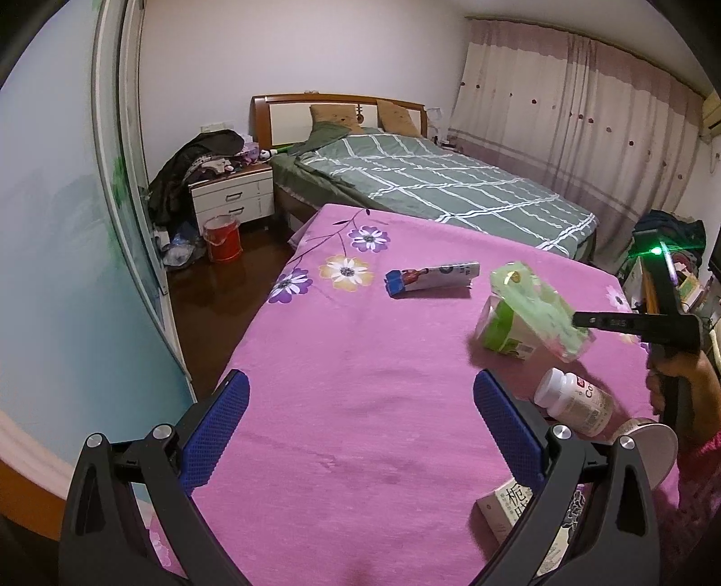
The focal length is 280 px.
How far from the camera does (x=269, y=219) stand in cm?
203.2

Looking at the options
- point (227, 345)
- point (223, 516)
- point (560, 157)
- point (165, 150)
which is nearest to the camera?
point (223, 516)

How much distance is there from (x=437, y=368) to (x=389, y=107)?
2818mm

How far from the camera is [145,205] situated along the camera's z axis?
1.317 metres

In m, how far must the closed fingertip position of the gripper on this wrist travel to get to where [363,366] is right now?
0.132

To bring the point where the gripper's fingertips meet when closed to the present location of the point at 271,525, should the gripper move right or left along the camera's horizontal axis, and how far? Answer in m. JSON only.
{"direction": "left", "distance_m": 0.060}

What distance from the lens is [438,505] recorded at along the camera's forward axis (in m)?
0.158

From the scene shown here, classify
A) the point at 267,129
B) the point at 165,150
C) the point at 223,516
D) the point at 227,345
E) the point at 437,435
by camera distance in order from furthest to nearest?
1. the point at 267,129
2. the point at 165,150
3. the point at 227,345
4. the point at 437,435
5. the point at 223,516

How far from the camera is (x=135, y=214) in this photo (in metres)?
1.048

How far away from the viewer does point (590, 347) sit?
28.4cm

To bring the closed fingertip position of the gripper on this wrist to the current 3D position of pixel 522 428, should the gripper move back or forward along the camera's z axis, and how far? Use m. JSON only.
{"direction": "back", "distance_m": 0.062}

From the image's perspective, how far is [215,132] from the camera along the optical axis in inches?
58.24

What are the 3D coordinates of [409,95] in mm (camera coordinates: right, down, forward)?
(584, -2230, 2442)

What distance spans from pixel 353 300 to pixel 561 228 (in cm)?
132.7

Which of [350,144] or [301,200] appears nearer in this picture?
[301,200]

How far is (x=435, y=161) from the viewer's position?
1981mm

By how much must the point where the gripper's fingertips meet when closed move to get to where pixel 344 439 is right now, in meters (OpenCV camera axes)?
(-0.010, 0.079, 0.070)

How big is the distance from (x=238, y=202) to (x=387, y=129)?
1582 mm

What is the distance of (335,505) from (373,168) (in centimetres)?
164.2

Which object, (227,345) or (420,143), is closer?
(227,345)

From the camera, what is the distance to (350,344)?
0.915ft

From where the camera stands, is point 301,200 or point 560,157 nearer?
point 301,200

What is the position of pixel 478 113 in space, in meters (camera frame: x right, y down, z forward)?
(1.514, -2.277, 2.658)

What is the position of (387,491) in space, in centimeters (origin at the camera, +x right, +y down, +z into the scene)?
(2.2, 14.4, 16.8)

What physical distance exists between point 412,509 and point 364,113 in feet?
9.195

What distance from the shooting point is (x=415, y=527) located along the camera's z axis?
0.145m

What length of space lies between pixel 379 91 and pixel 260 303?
2.366 m
